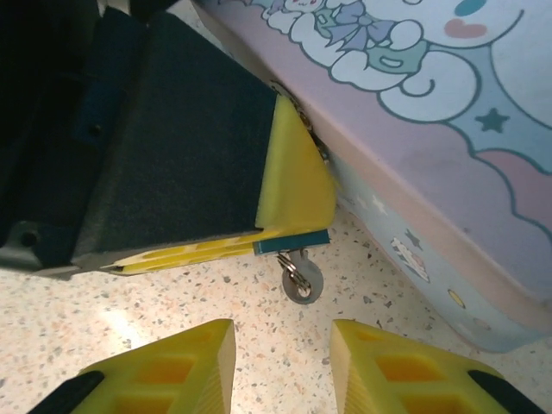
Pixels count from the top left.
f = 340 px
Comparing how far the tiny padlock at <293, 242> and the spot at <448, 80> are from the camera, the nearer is the spot at <448, 80>.
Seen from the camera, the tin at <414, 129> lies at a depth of 76 millimeters.
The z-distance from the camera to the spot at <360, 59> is 88 millimeters.
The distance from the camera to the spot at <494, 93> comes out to 72 millimeters.
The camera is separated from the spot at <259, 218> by 74 millimeters.
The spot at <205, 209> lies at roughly 70 millimeters from the camera.
